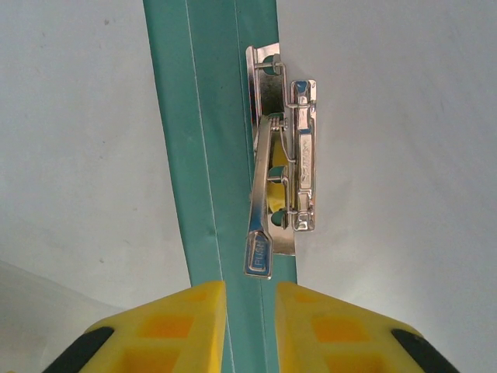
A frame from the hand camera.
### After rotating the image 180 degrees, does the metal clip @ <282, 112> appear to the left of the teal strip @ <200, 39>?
yes

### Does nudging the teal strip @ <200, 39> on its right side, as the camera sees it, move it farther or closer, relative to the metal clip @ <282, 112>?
farther

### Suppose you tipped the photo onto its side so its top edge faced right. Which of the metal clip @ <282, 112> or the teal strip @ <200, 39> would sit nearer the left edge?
the metal clip

